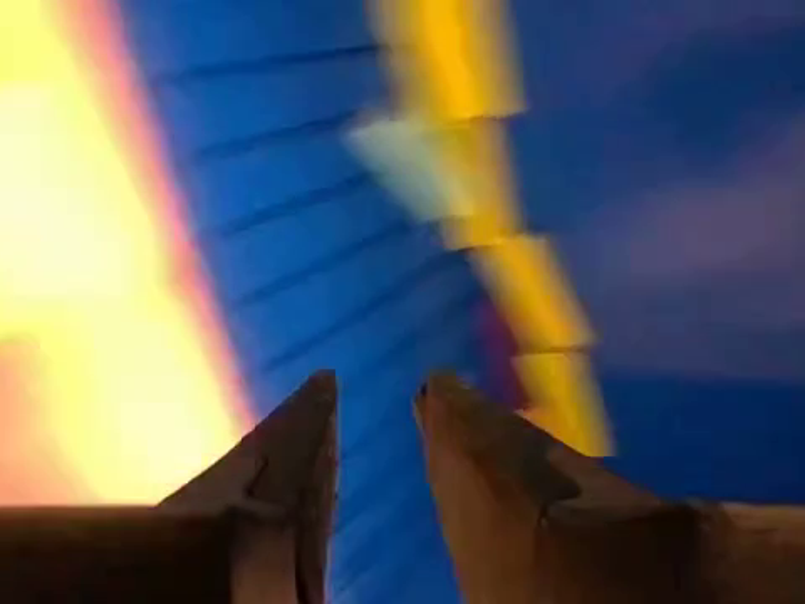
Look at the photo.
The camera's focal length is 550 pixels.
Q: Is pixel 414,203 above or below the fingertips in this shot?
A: Pixel 414,203 appears above the fingertips in the shot.
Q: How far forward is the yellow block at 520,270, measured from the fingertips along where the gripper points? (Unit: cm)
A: Around 23.5 centimetres forward.
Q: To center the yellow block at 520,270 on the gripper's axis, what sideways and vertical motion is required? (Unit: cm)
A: Go 10.6 centimetres to the right and 4.6 centimetres down.
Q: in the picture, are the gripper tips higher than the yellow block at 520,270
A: No.
